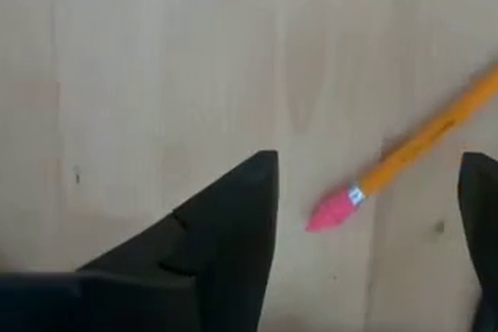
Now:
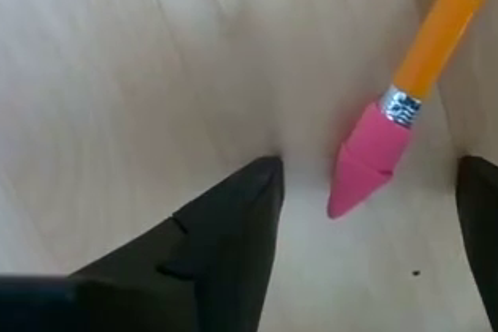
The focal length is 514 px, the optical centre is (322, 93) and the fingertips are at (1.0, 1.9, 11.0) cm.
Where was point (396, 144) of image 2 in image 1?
[347, 210]
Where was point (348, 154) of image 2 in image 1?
[326, 207]
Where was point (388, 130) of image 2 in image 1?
[346, 202]
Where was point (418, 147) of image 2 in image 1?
[358, 217]
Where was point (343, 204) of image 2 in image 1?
[314, 227]
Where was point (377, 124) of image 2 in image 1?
[343, 200]
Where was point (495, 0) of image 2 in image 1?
[412, 168]
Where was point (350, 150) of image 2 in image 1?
[327, 206]
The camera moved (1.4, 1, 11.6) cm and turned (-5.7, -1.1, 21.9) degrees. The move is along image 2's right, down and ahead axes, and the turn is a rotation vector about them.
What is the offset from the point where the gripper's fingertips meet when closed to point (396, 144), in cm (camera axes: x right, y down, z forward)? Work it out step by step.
Same point in image 1: (347, 210)
Lens distortion: small
Without the rotation = (347, 210) rotated by (5.7, 1.1, -21.9) degrees = (388, 139)
Shift in x = 388 - 396 = -8 px, too small to triangulate
Depth ≈ 9.8 cm
Right of the camera = (x - centre x) · depth / focal length = (396 - 322) · 9.8 / 514 = 1.4 cm
Down from the camera = (y - centre y) · depth / focal length = (144 - 93) · 9.8 / 514 = 1.0 cm
Offset = (right, down, depth) - fingertips = (1.4, 1.0, 9.8) - (1.0, 1.9, 11.0) = (0.4, -0.9, -1.2) cm
If I closed now, would that point be between the fingertips? maybe
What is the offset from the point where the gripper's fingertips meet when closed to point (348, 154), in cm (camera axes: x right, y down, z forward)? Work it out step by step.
Same point in image 1: (326, 207)
Lens distortion: small
Without the rotation = (326, 207) rotated by (5.7, 1.1, -21.9) degrees = (368, 144)
Shift in x = 368 - 348 = 20 px
Pixels from centre = 368 - 322 = 46 px
Depth = (focal length · move right - pixels from centre · move ahead) / shift = (514 · 1.4 - 46 · 11.6) / 20 = (719.6 - 533.6) / 20 = 186 / 20 = 9.3 cm
Right of the camera = (x - centre x) · depth / focal length = (348 - 322) · 9.3 / 514 = 0.5 cm
Down from the camera = (y - centre y) · depth / focal length = (154 - 93) · 9.3 / 514 = 1.1 cm
Offset = (right, down, depth) - fingertips = (0.5, 1.1, 9.3) - (1.0, 1.9, 11.0) = (-0.5, -0.8, -1.7) cm
If I closed now, would that point be between the fingertips? maybe
